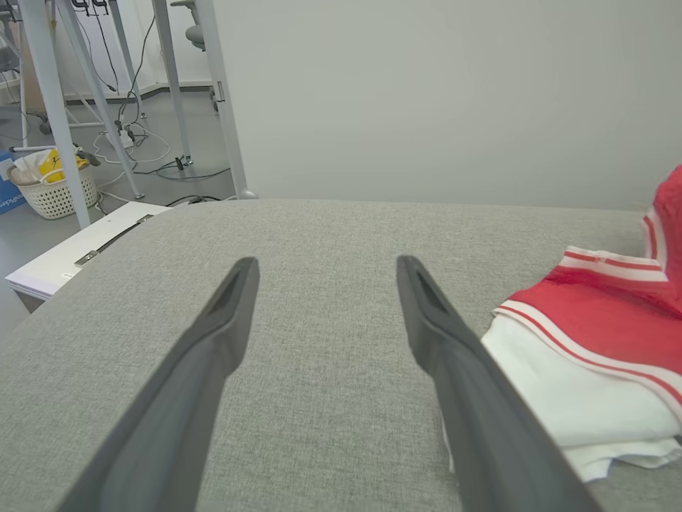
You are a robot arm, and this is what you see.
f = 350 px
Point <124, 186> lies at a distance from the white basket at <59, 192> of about 24.8 cm.
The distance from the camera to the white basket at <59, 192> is 110.5 cm.
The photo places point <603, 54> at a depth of 47.8 cm.
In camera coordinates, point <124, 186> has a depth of 132.3 cm.
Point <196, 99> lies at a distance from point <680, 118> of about 290.3 cm.
